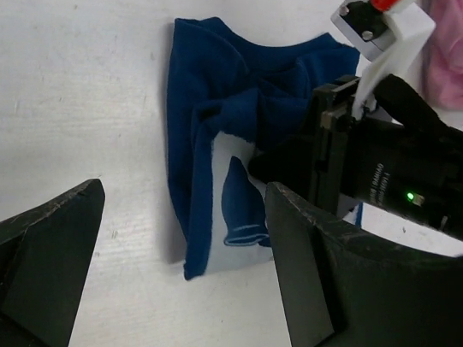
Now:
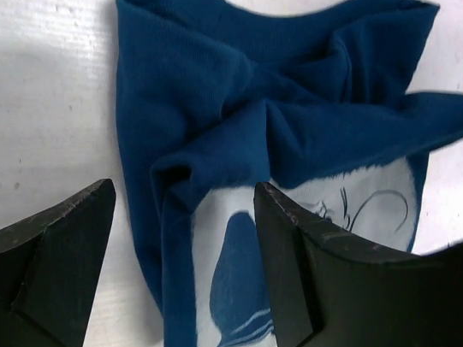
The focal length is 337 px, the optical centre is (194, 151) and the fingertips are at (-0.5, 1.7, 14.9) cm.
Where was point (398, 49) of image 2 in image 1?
[340, 73]
